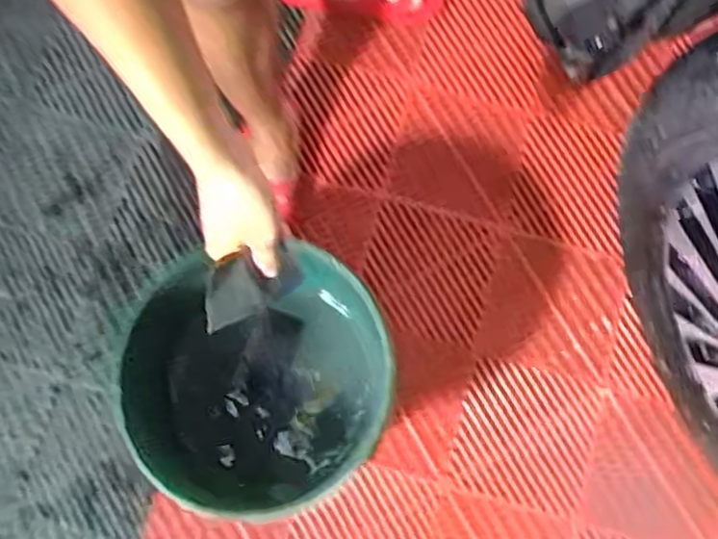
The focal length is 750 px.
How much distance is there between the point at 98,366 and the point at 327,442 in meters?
0.367

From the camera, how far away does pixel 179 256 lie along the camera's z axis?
46.39 inches

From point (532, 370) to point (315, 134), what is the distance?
50.1 centimetres

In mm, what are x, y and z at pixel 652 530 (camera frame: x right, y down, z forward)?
(432, 385, 1104)

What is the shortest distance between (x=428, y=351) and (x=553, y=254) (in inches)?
9.85

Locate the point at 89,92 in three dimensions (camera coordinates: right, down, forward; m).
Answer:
(-0.438, -0.287, 1.215)

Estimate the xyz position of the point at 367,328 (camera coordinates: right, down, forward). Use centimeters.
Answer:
(1.1, 8.0, 101.6)

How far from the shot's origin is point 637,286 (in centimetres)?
104.4

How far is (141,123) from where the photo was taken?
1209 mm

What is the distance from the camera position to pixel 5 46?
3.950 ft

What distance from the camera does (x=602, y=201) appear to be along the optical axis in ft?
3.875

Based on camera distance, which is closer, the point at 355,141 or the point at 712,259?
the point at 712,259

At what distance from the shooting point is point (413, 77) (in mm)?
1222

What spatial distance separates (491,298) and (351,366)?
0.284m

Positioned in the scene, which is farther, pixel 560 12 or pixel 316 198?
pixel 316 198

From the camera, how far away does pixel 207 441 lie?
3.270 feet

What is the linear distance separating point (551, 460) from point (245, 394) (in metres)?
0.489

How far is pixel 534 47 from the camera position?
48.27 inches

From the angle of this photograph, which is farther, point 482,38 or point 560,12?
point 482,38

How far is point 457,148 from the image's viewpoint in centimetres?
120.0

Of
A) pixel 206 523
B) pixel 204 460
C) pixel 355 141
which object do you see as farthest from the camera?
pixel 355 141

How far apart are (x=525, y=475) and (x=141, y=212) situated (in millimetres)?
717

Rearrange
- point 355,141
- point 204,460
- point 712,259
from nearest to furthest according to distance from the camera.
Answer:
point 712,259 → point 204,460 → point 355,141
